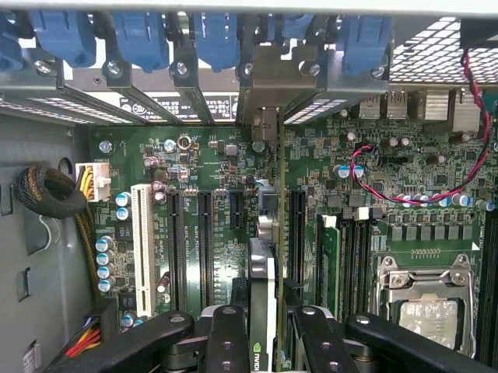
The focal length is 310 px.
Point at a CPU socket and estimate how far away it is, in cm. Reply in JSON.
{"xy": [429, 301], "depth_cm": 21.7}
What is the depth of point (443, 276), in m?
0.216
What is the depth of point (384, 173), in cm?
21.0
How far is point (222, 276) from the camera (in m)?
0.212
